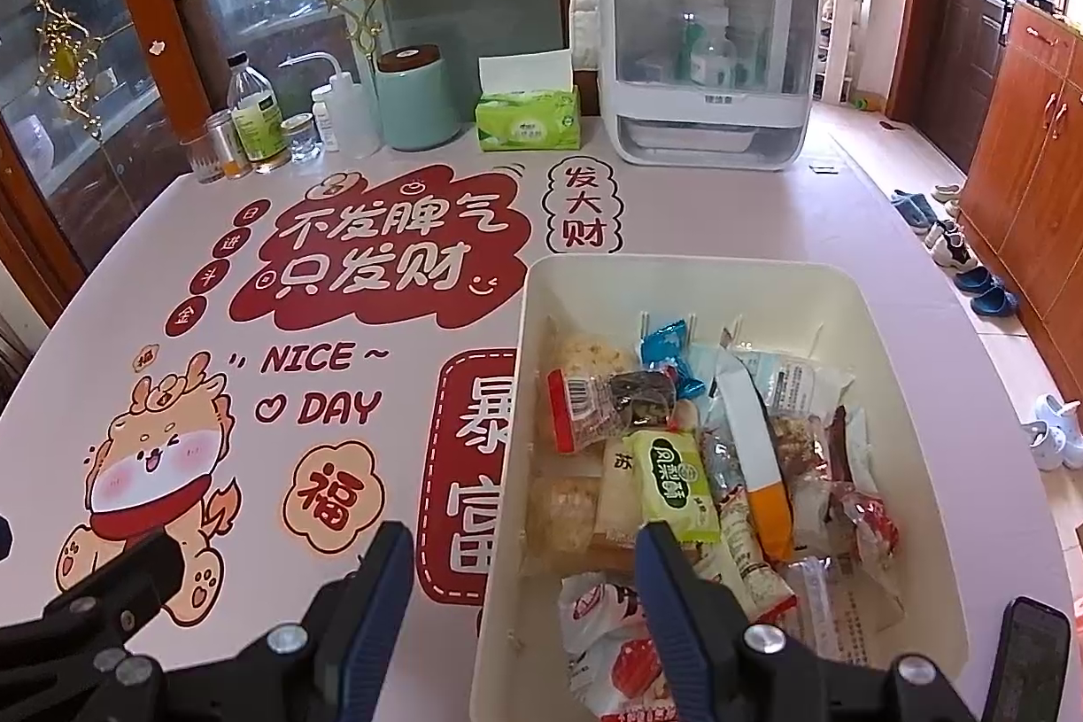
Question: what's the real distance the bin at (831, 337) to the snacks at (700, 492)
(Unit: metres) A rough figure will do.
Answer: ~0.19 metres

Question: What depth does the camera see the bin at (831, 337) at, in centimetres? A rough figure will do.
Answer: It's 36 centimetres away.

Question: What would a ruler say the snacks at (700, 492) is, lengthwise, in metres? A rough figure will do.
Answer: About 0.07 metres, I think.

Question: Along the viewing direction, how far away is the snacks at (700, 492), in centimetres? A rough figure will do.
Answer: 28 centimetres or so.

